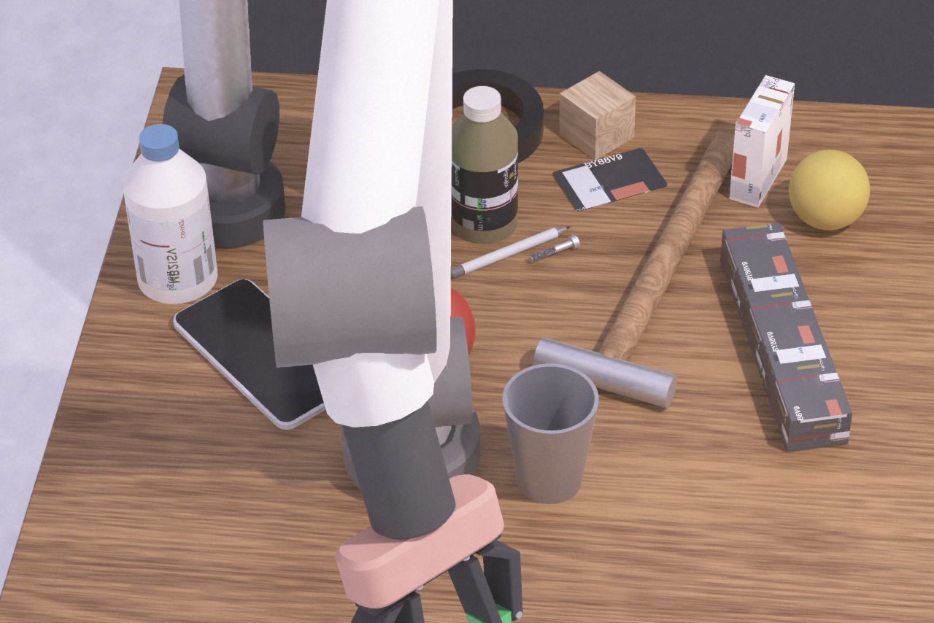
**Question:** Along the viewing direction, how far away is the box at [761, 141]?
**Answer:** 1.97 meters

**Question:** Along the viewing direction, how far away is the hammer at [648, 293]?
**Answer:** 1.92 meters

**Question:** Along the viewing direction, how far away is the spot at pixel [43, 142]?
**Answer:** 3.47 meters

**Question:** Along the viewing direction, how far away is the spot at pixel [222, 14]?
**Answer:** 1.86 meters

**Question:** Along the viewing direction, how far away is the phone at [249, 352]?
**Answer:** 1.90 meters

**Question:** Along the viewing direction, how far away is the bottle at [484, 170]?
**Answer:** 1.94 meters

